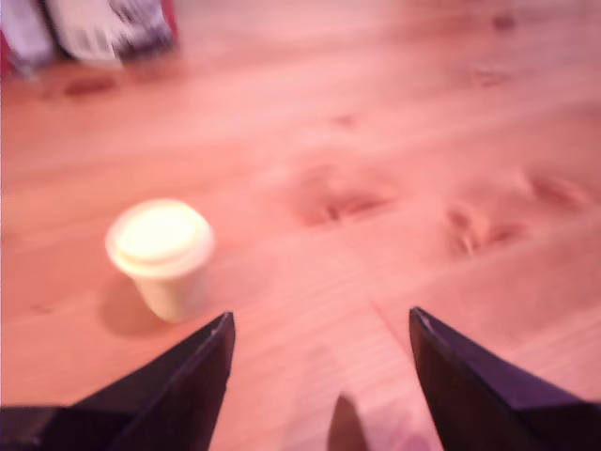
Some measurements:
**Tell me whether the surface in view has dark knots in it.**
Yes, the surface has several dark knots in it.

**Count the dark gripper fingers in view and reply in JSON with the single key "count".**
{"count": 2}

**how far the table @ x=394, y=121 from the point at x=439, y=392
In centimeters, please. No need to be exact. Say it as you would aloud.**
twenty-three centimetres

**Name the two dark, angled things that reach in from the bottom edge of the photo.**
Gripper fingers

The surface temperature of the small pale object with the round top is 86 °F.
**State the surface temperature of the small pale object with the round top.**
Its surface temperature is 86 °F.

